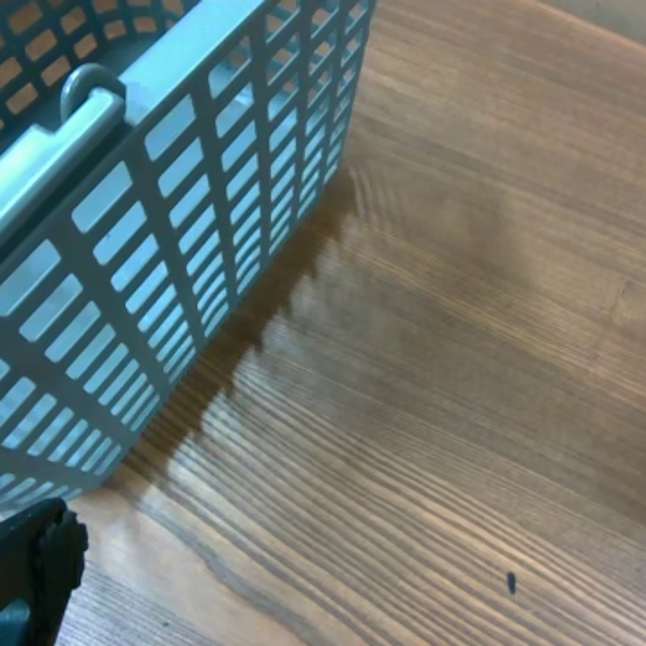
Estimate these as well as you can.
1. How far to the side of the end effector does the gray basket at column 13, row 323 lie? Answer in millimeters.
Something like 114 mm to the left.
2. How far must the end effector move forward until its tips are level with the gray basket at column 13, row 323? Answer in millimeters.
Around 95 mm to go.
